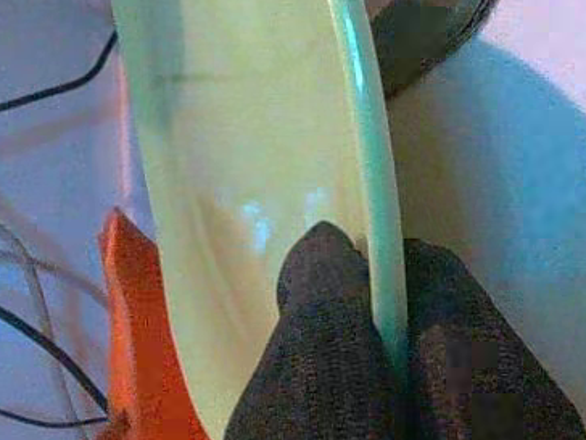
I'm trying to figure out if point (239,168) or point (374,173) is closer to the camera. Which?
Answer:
Point (374,173)
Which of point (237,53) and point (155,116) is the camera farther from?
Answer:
Point (155,116)
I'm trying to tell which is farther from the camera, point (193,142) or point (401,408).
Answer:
Point (193,142)
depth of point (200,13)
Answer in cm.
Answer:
~19.2 cm
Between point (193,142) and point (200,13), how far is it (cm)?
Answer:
~4.4 cm
